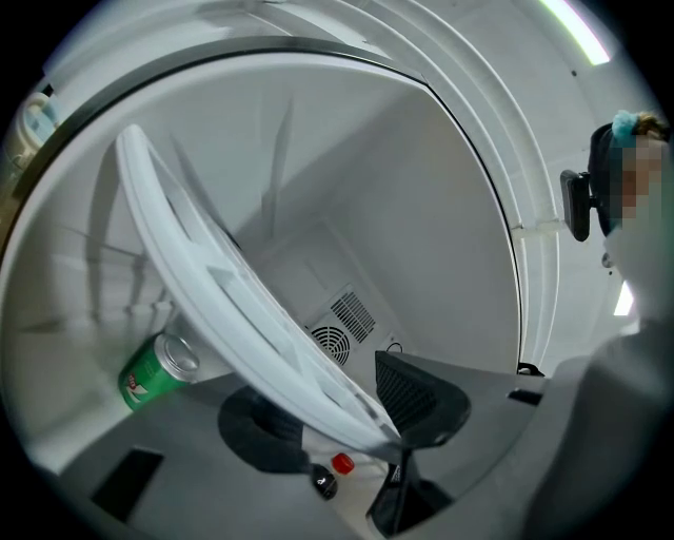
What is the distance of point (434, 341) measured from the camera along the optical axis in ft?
0.777

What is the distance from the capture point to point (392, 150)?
109 mm

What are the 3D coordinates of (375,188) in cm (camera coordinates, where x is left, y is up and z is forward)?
(-3.7, 8.6, 14.9)

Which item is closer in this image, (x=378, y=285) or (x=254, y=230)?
(x=254, y=230)

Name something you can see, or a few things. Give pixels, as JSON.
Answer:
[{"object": "white wire shelf", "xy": [226, 301]}]

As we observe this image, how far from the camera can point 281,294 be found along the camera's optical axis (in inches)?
8.46

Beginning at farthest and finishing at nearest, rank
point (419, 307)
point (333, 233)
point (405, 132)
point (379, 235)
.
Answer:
point (333, 233)
point (419, 307)
point (379, 235)
point (405, 132)

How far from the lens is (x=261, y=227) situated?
0.129 meters

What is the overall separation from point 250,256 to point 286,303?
81 mm

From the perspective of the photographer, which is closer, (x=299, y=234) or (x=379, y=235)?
(x=379, y=235)

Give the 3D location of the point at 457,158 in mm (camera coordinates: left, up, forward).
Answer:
(-84, 81, 82)

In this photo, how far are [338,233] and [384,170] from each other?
133 millimetres

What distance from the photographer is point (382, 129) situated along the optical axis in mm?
89

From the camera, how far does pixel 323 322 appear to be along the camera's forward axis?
234 mm

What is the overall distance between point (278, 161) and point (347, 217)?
6.04 inches

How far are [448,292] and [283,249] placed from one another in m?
0.221

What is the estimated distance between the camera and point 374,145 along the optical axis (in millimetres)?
110

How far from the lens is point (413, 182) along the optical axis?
0.388 ft
